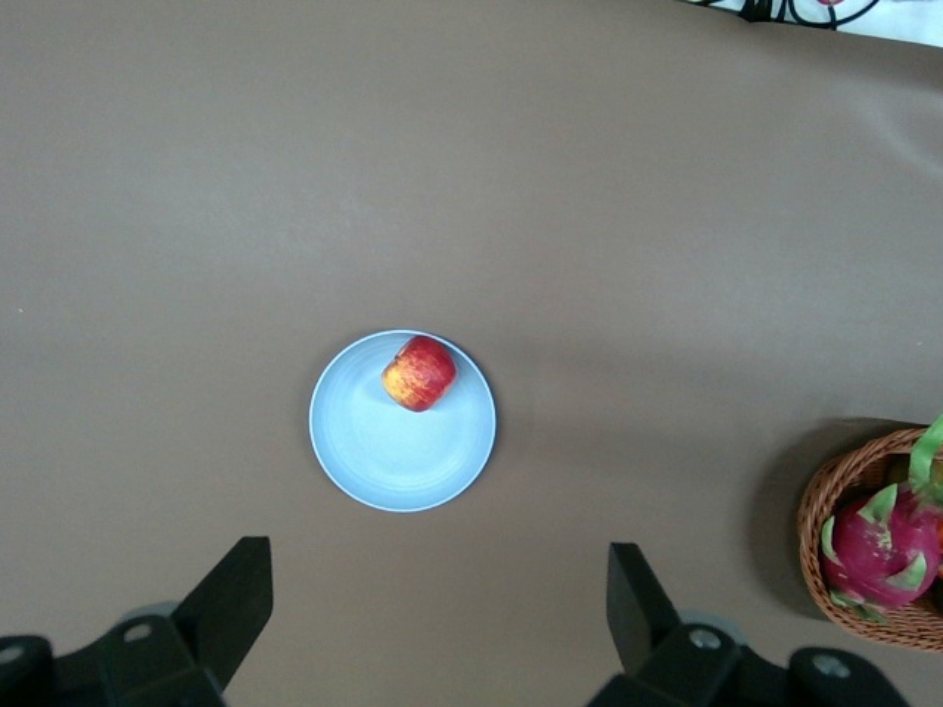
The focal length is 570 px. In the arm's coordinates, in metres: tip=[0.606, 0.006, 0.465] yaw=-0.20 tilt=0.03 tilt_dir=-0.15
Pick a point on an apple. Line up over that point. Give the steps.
Apple: pixel (419, 373)
Spot straight below the gripper: (453, 385)
Gap right in the image ≈ -0.033 m
Gap up in the image ≈ 0.016 m
Image right, in the arm's axes = (cos(yaw), sin(yaw)) = (cos(-0.20), sin(-0.20)) = (0.980, -0.199)
Image up, in the arm's axes = (-sin(yaw), cos(yaw)) = (0.199, 0.980)
Move = gap right × image right + gap up × image up = -0.033 × (0.980, -0.199) + 0.016 × (0.199, 0.980) = (-0.029, 0.022) m
Target = tip + move = (0.606, 0.006) + (-0.029, 0.022) = (0.577, 0.028) m
Length of the move = √((-0.029)² + 0.022²) = 0.036 m
Lined up before the move (within 0.02 m)? 0.036 ≥ 0.02, so no
